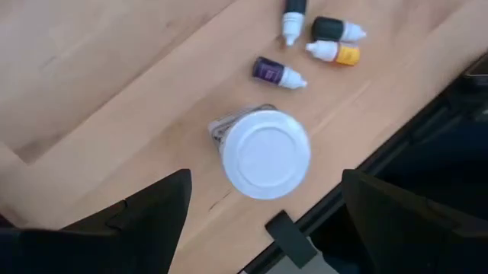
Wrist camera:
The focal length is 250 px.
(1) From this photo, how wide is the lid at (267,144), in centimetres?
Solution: 4.7
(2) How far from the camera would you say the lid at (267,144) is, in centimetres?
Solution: 12.6
